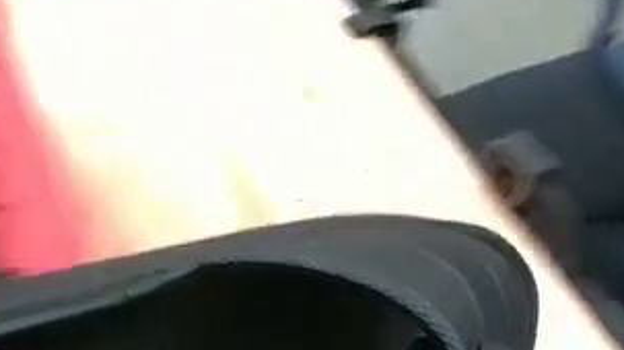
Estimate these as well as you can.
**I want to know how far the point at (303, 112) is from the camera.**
Roughly 58.9 cm.

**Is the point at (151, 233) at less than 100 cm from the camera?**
yes

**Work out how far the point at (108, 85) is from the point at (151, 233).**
Around 15.8 cm, point to point.

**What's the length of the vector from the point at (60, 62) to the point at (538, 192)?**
Approximately 41.5 cm.

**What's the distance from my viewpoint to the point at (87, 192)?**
52.7 cm from the camera.

